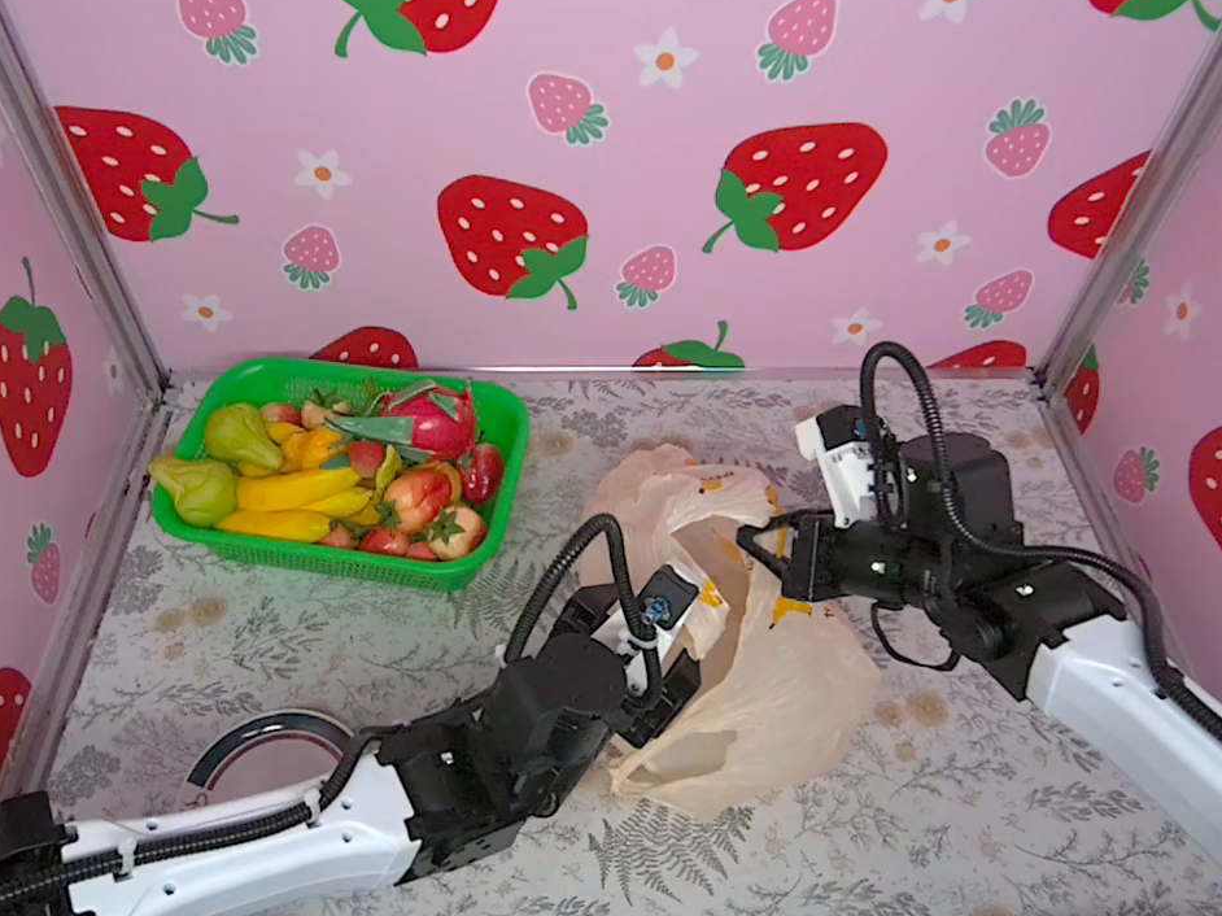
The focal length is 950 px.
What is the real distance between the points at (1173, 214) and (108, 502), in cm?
128.5
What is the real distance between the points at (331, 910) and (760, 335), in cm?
83.5
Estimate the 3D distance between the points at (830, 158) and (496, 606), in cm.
61.7
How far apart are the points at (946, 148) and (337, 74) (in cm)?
65.7
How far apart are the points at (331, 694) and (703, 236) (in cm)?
66.7
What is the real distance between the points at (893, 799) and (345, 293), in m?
0.836
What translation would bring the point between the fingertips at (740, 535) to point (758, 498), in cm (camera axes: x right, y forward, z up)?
0.7, -3.8, 3.2
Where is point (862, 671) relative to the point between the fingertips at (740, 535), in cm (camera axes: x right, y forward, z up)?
11.3, 2.9, -12.2
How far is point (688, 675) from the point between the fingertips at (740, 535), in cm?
16.9
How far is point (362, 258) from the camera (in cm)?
115.0
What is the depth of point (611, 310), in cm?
120.3
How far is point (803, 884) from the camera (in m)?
0.842
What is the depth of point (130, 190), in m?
1.065
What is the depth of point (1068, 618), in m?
0.566
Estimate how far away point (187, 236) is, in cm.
111.3
